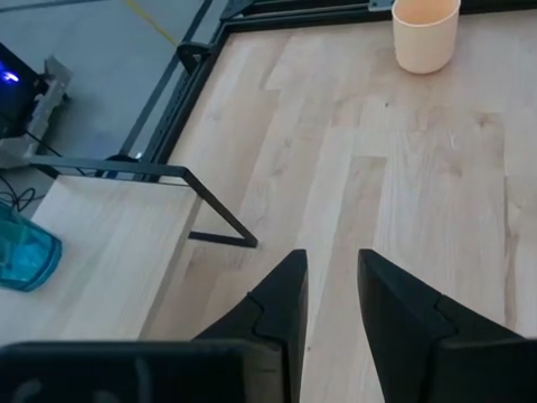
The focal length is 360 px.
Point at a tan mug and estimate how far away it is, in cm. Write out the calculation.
Pixel: (425, 39)
Edges: (394, 36), (455, 36)
Apparent span = 455 - 394 = 61 px
True span ≈ 8.2 cm
Distance = focal length * true span / apparent span = 360 * 8.2 / 61 = 48.4 cm
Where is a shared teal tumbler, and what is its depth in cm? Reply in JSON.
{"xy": [0, 252], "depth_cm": 30.3}
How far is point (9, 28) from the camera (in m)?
3.10
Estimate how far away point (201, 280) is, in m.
0.47
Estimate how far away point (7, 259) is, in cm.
31.0
